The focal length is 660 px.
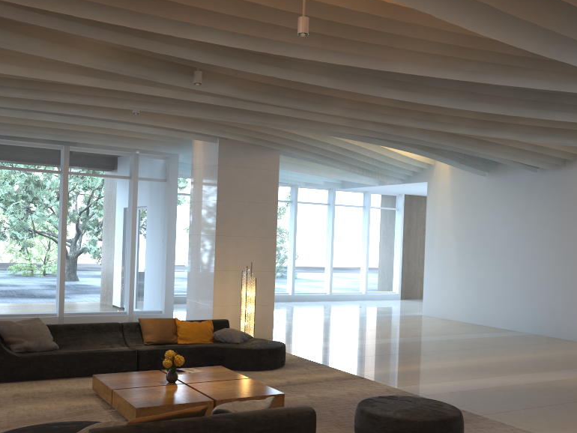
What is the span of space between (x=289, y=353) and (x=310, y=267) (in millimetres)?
9946

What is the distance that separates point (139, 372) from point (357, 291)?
1428cm

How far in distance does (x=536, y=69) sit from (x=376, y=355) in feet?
18.3

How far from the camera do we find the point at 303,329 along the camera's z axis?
1374cm

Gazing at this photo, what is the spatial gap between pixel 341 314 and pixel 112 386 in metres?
10.5

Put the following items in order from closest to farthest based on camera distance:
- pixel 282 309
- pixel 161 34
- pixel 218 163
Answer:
pixel 161 34
pixel 218 163
pixel 282 309

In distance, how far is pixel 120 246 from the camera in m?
13.6

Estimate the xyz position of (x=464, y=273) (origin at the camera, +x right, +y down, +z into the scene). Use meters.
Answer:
(4.29, 1.40, 16.21)

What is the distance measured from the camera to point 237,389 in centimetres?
699

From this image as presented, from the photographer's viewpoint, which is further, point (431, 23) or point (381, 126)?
point (381, 126)

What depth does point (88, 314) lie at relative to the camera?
43.2 feet

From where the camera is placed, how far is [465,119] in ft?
31.5

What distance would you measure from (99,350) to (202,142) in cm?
512

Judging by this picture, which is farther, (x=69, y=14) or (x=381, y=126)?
(x=381, y=126)

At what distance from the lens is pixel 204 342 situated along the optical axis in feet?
30.9

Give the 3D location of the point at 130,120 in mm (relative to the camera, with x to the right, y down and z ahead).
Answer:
(-2338, -1416, 9855)

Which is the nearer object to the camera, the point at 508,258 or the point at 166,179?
the point at 166,179

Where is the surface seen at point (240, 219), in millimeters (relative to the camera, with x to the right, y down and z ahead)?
(-874, 64, 12015)

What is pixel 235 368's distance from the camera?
29.7 feet

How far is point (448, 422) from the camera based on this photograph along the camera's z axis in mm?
5614

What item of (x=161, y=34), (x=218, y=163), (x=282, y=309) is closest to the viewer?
(x=161, y=34)

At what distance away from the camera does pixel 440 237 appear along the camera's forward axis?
55.7ft

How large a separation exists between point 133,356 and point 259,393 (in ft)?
8.03
